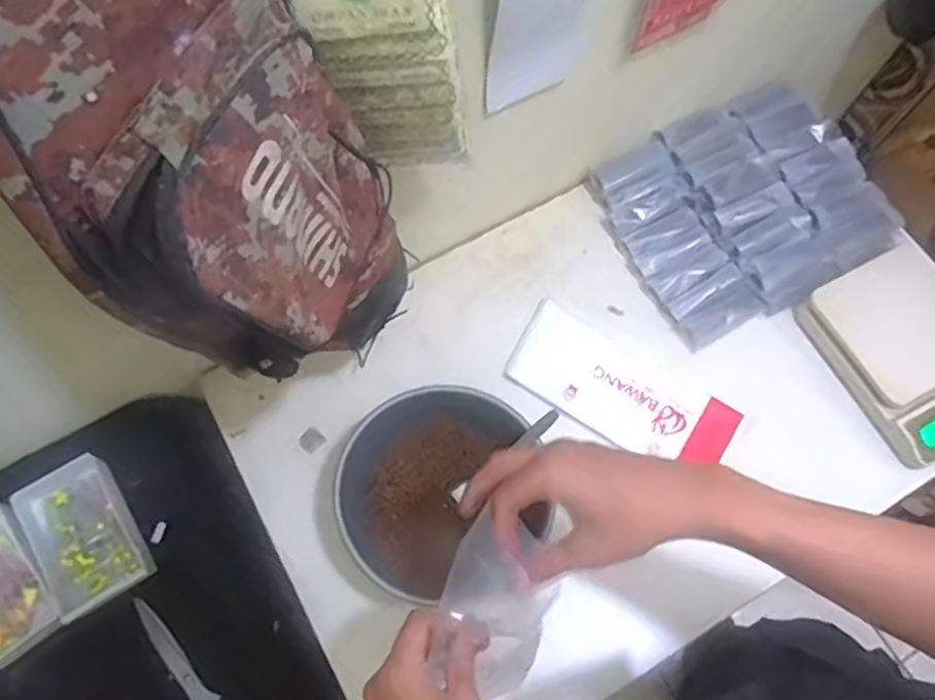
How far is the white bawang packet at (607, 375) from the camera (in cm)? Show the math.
Edge pixels: (521, 335), (723, 456)
True span ≈ 25.6 cm
Span in pixels = √((723 − 521)² + (456 − 335)²) = 235 px
Focal length ≈ 710 px
Distance from the camera = focal length × true span / span in pixels = 710 × 25.6 / 235 = 77.3 cm
